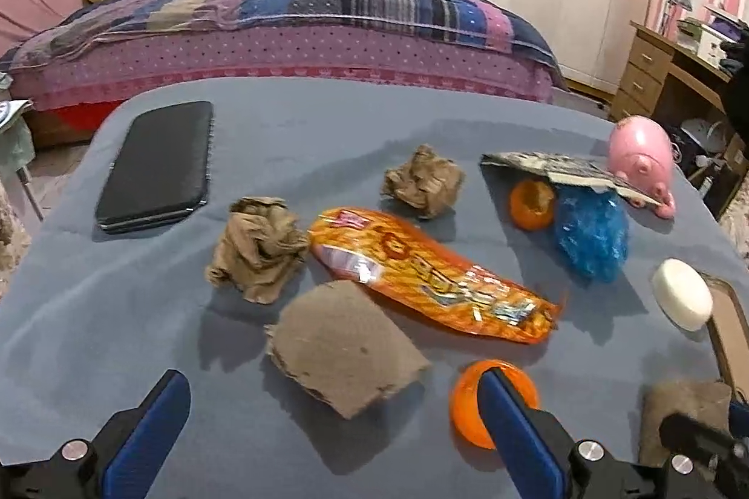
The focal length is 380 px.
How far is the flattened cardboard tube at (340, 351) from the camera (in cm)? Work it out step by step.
True size ~ 4.6 cm
Endpoints: (302, 387), (384, 312)
Apparent size = sqrt((384 - 302)**2 + (387 - 312)**2) = 111 px
Distance from the camera = focal length * true size / apparent size = 380 * 4.6 / 111 = 15.7 cm
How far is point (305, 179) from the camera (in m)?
0.242
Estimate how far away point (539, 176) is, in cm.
23.1
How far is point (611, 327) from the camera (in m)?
0.178
